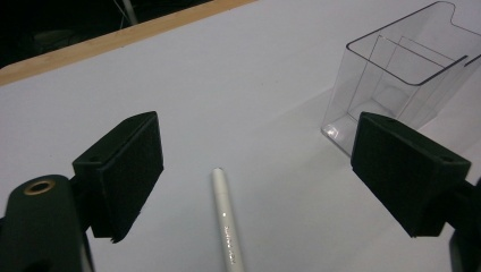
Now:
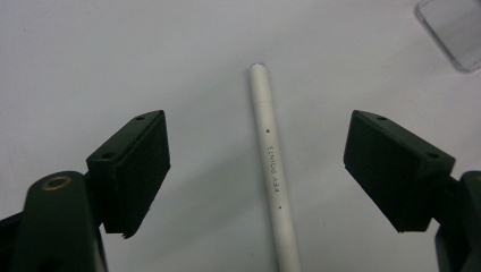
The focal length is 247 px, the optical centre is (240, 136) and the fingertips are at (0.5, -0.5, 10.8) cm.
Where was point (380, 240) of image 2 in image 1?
out of view
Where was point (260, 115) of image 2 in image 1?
[219, 203]
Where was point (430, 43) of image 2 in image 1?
[335, 149]
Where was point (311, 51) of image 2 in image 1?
[256, 159]
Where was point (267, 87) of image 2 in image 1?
[224, 183]
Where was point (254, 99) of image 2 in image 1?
[215, 191]
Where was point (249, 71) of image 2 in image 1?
[211, 173]
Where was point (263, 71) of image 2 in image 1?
[222, 173]
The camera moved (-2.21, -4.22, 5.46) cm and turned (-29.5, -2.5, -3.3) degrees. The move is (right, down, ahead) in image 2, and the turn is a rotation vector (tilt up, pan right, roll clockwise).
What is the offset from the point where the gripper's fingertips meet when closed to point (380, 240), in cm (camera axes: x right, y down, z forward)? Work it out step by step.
Same point in image 1: out of view, so can't triangulate
Depth ≈ 15.6 cm
Right of the camera = (x - centre x) * depth / focal length = (380 - 240) * 15.6 / 247 = 8.8 cm
Down from the camera = (y - centre y) * depth / focal length = (240 - 136) * 15.6 / 247 = 6.6 cm
From the fingertips = (right, down, depth) - fingertips = (8.8, 6.6, 15.6) - (0.5, -0.5, 10.8) = (8.3, 7.1, 4.8) cm
Is that point where the fingertips would close? no
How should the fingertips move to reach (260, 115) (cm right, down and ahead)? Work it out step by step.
Same point in image 1: (219, 203)
Lens distortion: small
Corrected for the turn = (219, 203) rotated by (29.5, 2.5, 3.3) degrees = (230, 72)
Shift in y = 72 - 115 = -43 px
Pixels from centre = 72 - 136 = -64 px
Depth = (focal length * move down - pixels from centre * move ahead) / shift = (247 * (-4.22) - (-64) * 5.46) / (-43) = (-1042.34 - (-349.44)) / (-43) = -692.9 / (-43) = 16.1 cm
Right of the camera = (x - centre x) * depth / focal length = (260 - 240) * 16.1 / 247 = 1.3 cm
Down from the camera = (y - centre y) * depth / focal length = (115 - 136) * 16.1 / 247 = -1.4 cm
From the fingertips = (right, down, depth) - fingertips = (1.3, -1.4, 16.1) - (0.5, -0.5, 10.8) = (0.8, -0.9, 5.3) cm
Is that point where the fingertips would close? no
